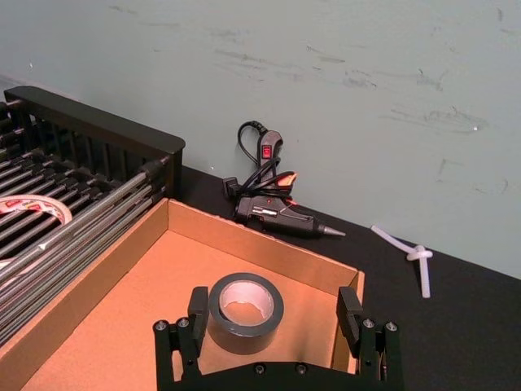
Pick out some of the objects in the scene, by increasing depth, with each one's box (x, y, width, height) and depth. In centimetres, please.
gray duct tape roll: [208, 273, 75, 81], 22.8 cm
cardboard box: [0, 200, 364, 191], 23.7 cm
white red tape roll: [0, 195, 72, 74], 30.5 cm
black metal roller rack: [0, 86, 185, 259], 34.4 cm
black glue gun: [223, 121, 122, 116], 35.1 cm

